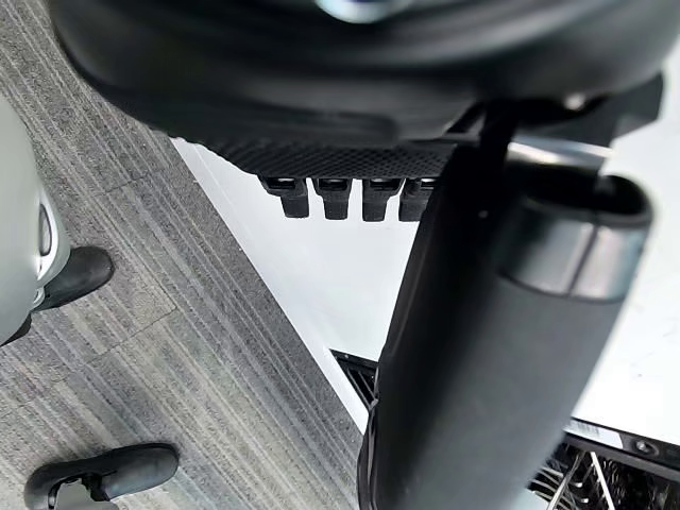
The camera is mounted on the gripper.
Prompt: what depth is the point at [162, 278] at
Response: Depth: 53.9 centimetres.

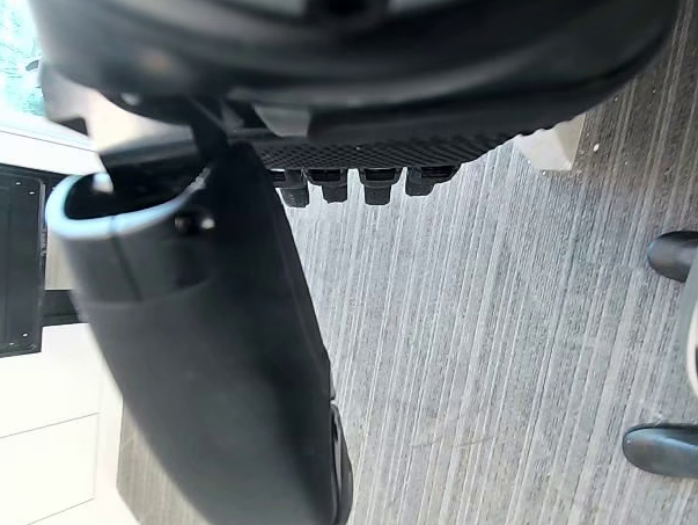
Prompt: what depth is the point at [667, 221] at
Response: Depth: 49.1 centimetres.

